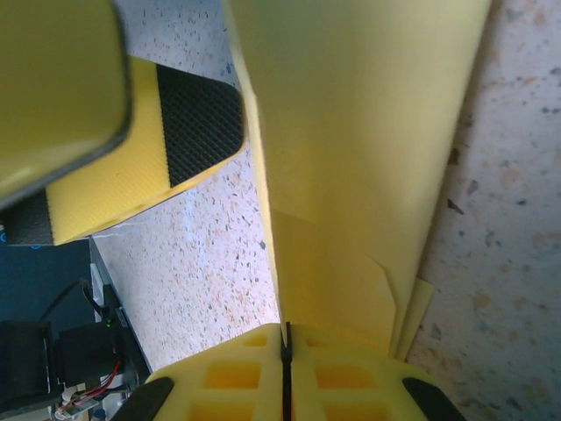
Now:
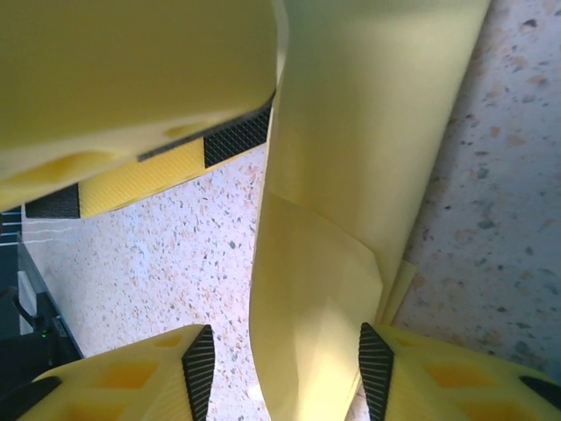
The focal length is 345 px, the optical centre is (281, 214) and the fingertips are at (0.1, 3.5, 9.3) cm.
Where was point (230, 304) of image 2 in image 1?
[263, 310]
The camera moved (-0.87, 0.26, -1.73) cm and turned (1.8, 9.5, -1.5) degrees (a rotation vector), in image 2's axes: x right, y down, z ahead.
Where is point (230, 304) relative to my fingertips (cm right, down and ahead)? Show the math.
Same point in image 1: (263, 310)
Lens distortion: small
With the camera's turn undone = (263, 310) rotated by (-1.8, -9.5, 1.5) degrees = (201, 323)
Disparity in x = 201 - 230 = -29 px
Pixels from centre = 201 - 281 = -80 px
Depth = (focal length * move right - pixels from centre * move ahead) / disparity = (345 * (-0.87) - (-80) * (-1.73)) / (-29) = (-300.15 - 138.4) / (-29) = -438.55 / (-29) = 15.1 cm
Right of the camera = (x - centre x) * depth / focal length = (230 - 281) * 15.1 / 345 = -2.2 cm
Down from the camera = (y - centre y) * depth / focal length = (304 - 214) * 15.1 / 345 = 3.9 cm
From the fingertips = (right, down, depth) - fingertips = (-2.2, 3.9, 15.1) - (0.1, 3.5, 9.3) = (-2.3, 0.4, 5.8) cm
If I closed now, would that point be between the fingertips? no
